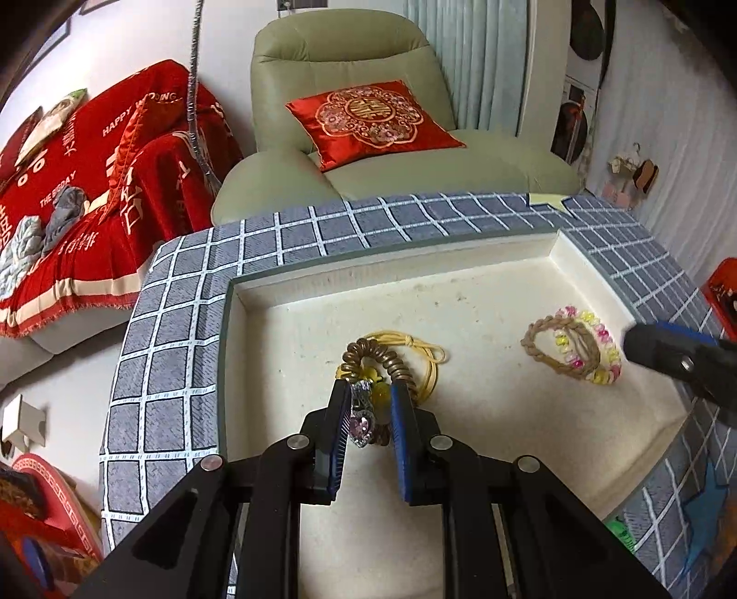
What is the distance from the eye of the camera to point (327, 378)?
0.164 metres

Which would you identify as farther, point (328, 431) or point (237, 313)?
point (237, 313)

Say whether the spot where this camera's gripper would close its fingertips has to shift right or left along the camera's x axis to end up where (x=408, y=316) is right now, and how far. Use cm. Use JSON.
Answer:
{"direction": "right", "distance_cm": 2.5}

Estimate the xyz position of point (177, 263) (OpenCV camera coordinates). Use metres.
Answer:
(-0.199, -0.052, 0.237)

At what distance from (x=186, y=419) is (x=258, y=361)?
6.4cm

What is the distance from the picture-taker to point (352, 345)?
0.510 ft

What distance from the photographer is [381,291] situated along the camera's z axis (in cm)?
20.8

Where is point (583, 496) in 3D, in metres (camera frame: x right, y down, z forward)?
(0.125, 0.107, 0.106)

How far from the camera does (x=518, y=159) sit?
2.093 feet

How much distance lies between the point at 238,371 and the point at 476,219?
0.896 feet

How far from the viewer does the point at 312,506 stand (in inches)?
4.58

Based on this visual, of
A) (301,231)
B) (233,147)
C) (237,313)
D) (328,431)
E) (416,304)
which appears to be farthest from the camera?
(233,147)

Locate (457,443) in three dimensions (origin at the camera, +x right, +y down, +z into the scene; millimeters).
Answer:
(26, 39, 77)

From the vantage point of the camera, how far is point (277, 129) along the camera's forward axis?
0.770 metres

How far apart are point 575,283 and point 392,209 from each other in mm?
204

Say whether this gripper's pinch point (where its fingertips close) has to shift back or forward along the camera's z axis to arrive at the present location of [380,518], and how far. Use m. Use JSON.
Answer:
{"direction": "back", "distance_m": 0.018}

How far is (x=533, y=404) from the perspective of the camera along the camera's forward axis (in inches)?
5.78

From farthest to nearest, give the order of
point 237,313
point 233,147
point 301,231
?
point 233,147
point 301,231
point 237,313

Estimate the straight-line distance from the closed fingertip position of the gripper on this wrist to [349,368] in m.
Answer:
0.024

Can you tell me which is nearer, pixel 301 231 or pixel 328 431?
pixel 328 431

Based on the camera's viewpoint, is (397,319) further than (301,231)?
No

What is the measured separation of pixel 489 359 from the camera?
0.169 meters

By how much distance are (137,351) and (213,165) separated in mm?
926

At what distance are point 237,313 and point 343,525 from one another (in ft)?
0.470

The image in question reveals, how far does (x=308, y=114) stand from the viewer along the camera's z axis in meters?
0.682

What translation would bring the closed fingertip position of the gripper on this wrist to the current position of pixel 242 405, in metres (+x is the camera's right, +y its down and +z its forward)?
(-0.073, 0.016, 0.012)

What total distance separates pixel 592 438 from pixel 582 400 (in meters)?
0.028
